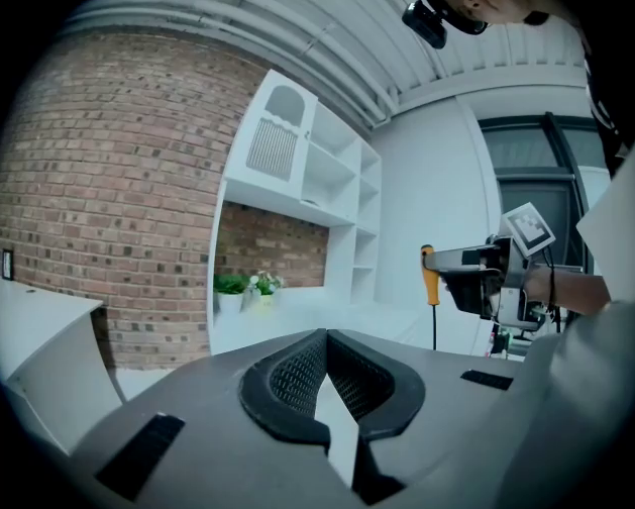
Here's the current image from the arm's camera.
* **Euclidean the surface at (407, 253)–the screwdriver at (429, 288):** 109 cm
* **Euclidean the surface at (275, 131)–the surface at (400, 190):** 116 cm
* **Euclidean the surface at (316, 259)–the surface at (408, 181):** 107 cm
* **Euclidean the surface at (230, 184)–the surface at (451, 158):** 156 cm
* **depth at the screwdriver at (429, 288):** 20 cm
